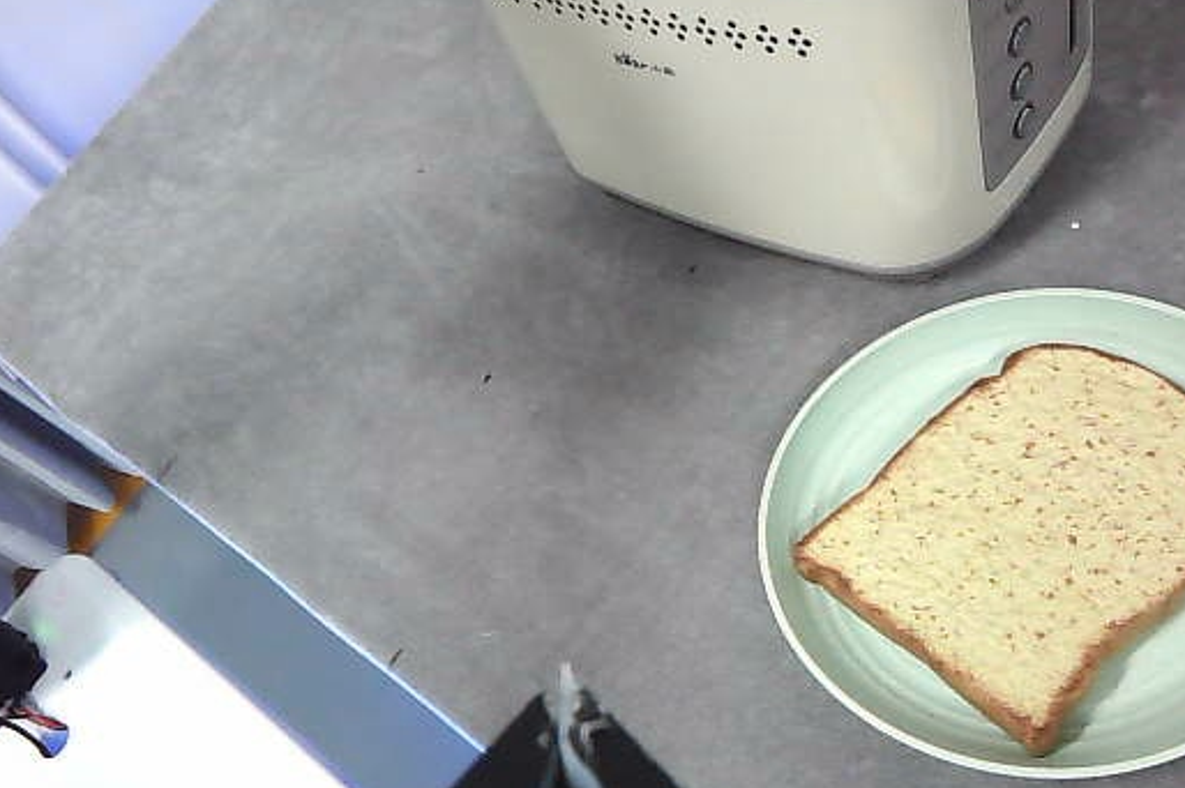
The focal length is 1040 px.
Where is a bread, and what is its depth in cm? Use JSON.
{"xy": [1061, 501], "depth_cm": 38.5}
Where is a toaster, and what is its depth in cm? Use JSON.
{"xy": [847, 118], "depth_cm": 38.6}
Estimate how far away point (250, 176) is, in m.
0.721
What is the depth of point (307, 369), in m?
0.611
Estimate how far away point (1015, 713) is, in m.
0.356
